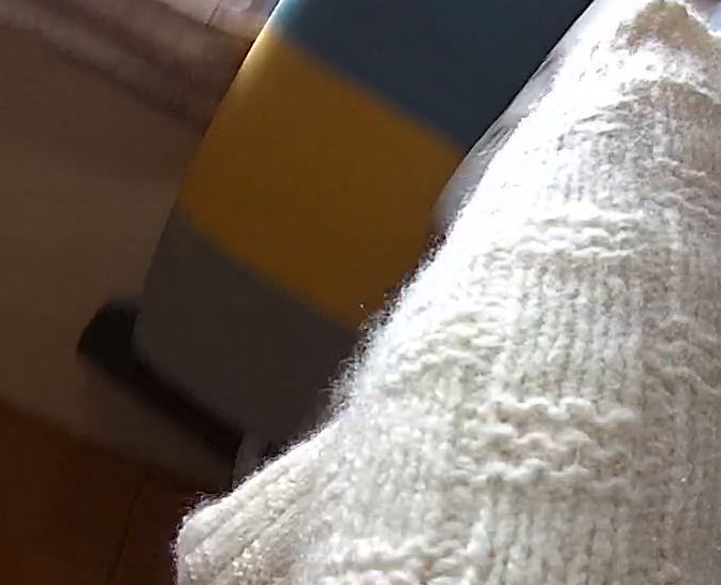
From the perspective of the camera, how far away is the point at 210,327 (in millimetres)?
1306

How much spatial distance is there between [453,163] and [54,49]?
0.932m

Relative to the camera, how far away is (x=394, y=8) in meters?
0.962

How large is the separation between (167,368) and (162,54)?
0.663m

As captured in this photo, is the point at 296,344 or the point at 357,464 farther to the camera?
the point at 296,344

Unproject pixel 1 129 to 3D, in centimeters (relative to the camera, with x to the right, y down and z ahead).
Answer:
(-84.5, -44.2, 137.0)

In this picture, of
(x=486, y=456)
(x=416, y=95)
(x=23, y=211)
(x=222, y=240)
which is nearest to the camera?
(x=486, y=456)

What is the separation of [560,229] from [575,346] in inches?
0.82

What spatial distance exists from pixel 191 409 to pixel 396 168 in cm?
75.5

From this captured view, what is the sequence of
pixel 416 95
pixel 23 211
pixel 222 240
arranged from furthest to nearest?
pixel 23 211 → pixel 222 240 → pixel 416 95

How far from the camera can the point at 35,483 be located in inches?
62.24

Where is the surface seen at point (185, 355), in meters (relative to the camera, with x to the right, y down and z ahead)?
(-0.371, 0.116, 1.363)

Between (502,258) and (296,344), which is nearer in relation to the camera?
(502,258)

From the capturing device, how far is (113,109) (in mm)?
1354

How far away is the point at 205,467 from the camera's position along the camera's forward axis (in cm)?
182.4

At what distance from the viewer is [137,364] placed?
1.474 metres

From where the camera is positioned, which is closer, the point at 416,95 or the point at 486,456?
the point at 486,456

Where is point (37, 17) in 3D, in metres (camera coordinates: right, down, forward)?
(-0.664, -0.603, 1.152)

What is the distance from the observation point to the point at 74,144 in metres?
1.392

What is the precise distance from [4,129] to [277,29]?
2.510 feet

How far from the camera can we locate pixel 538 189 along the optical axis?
0.102 m

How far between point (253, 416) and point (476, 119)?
76.4cm

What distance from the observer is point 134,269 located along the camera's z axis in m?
1.537
